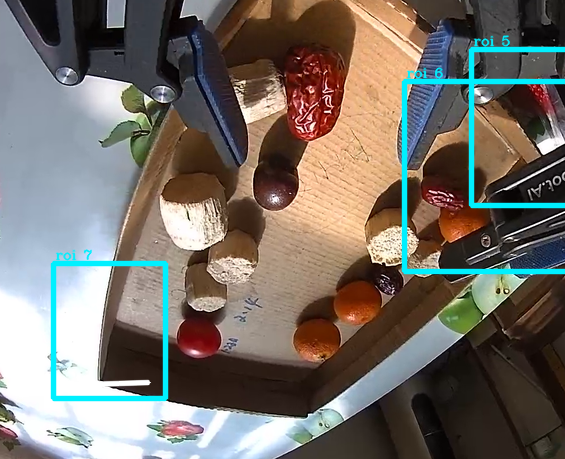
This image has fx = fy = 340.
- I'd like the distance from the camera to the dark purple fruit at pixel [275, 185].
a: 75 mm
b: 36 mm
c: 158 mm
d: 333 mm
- c: 158 mm
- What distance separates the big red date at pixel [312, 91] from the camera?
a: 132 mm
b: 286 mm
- a: 132 mm
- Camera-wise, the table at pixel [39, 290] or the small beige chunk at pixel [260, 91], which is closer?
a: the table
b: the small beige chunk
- b: the small beige chunk
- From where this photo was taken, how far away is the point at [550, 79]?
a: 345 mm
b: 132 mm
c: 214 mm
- b: 132 mm
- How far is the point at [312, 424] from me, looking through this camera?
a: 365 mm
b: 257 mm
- a: 365 mm
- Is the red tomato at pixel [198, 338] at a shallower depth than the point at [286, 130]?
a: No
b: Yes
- a: No
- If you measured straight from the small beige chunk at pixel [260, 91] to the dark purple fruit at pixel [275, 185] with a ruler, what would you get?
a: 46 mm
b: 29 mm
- a: 46 mm
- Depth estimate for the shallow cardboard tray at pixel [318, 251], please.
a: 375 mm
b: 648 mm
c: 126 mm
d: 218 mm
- d: 218 mm
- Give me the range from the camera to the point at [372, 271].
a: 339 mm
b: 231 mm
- b: 231 mm
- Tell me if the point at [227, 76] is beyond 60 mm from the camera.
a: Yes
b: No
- a: Yes
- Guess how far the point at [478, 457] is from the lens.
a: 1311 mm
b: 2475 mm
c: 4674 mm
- a: 1311 mm
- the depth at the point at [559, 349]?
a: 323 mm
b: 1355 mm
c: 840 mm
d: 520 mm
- b: 1355 mm
